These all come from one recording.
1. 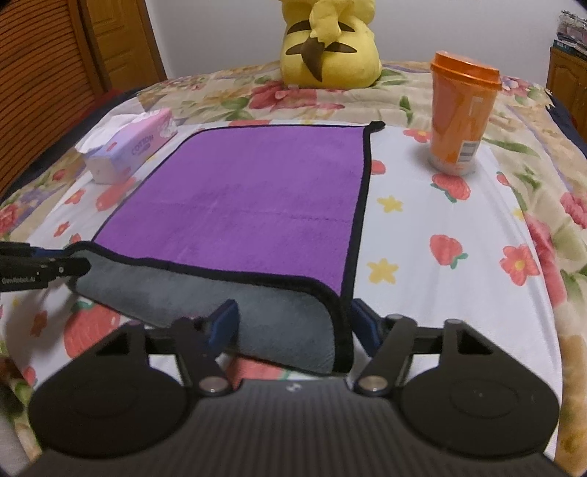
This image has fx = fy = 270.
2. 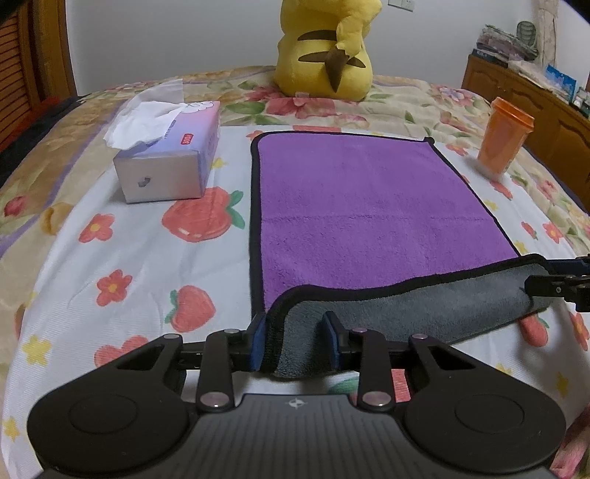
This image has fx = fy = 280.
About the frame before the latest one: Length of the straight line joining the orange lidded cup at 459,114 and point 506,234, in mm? Approximately 128 mm
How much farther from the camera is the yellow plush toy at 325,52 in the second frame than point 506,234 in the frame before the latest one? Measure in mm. 257 mm
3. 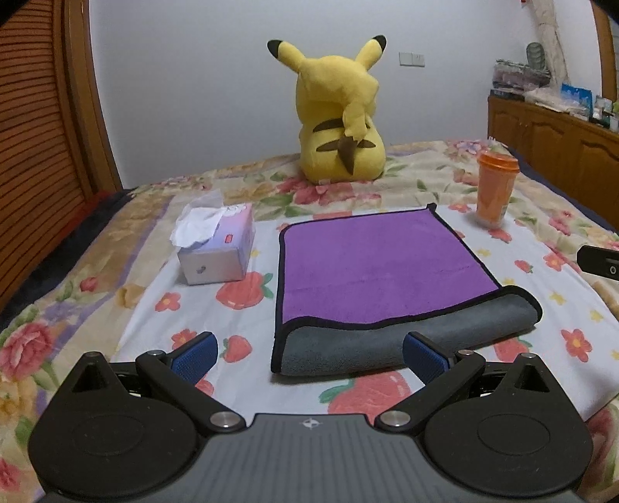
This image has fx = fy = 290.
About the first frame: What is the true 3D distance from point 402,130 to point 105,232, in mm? Approximately 419 mm
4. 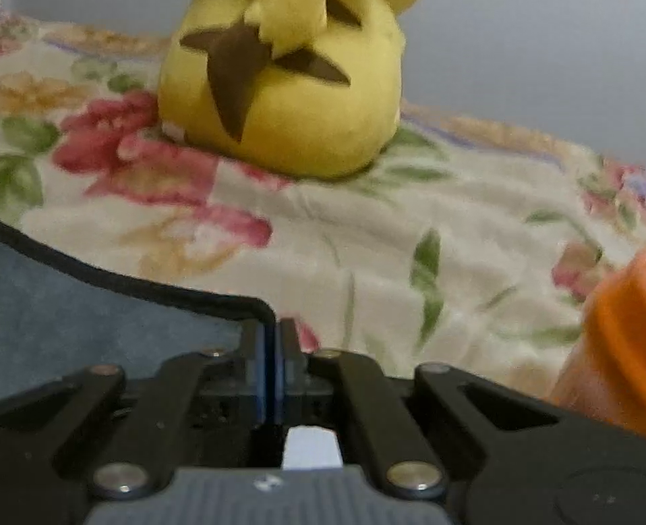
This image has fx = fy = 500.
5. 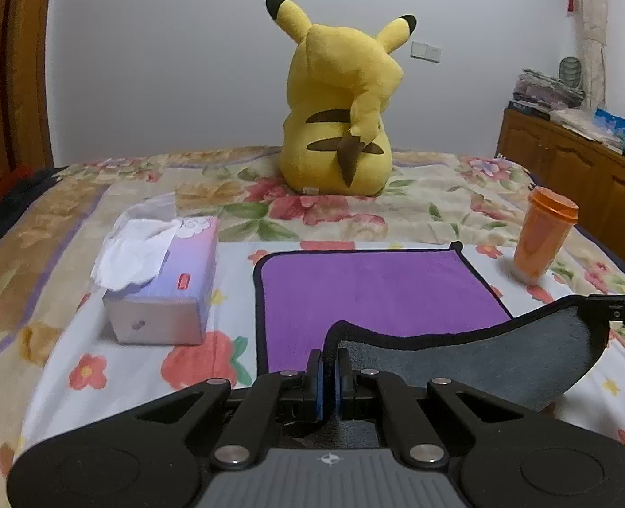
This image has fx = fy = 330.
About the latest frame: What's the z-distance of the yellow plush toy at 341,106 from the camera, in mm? Approximately 582 mm
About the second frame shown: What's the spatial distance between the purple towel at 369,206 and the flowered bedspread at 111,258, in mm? Approximately 245 mm
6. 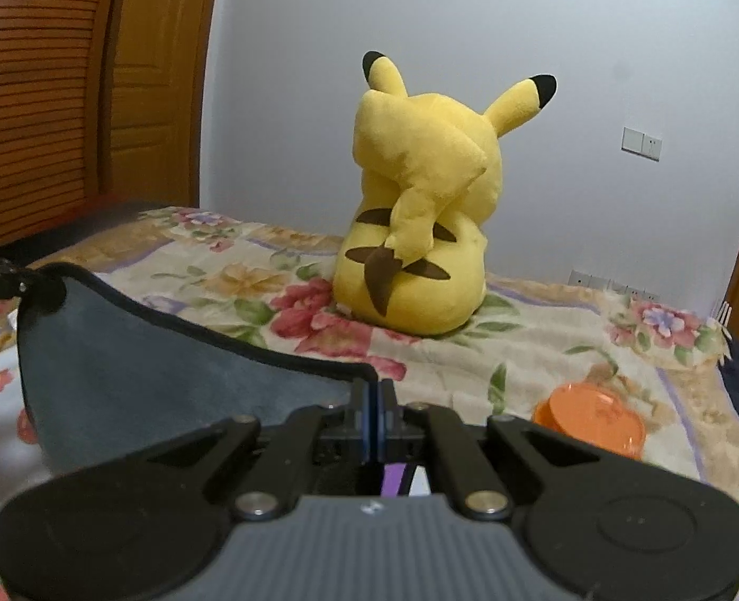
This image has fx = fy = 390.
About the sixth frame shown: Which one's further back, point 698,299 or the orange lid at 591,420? Point 698,299
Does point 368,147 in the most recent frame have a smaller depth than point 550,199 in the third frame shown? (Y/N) Y
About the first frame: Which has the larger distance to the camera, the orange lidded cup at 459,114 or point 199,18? Point 199,18
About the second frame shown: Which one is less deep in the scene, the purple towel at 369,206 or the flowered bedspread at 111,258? The flowered bedspread
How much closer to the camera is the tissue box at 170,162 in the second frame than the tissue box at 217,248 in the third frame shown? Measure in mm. 147 mm
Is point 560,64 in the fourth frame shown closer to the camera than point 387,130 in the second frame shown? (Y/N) N
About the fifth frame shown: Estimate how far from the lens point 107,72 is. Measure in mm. Approximately 1180 mm
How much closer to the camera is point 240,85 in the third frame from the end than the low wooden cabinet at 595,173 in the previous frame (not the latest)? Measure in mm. 645 mm
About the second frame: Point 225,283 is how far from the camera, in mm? Approximately 193 mm
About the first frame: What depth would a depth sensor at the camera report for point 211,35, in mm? Approximately 1284 mm
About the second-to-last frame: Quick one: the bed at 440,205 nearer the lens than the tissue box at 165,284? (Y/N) N
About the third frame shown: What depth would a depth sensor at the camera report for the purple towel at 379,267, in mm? Approximately 384 mm
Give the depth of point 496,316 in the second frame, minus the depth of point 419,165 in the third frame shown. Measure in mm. -633 mm
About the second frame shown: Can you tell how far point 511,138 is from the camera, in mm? Approximately 300 mm
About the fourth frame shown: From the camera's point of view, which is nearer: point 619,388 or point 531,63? Point 619,388
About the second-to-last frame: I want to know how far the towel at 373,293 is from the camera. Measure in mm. Approximately 357 mm
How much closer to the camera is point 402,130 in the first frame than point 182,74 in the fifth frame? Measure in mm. 937 mm
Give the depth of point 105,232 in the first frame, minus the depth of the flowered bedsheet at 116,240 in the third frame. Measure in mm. -274 mm
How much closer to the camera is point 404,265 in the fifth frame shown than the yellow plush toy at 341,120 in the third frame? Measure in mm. 240 mm
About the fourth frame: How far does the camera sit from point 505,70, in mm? Approximately 1275 mm
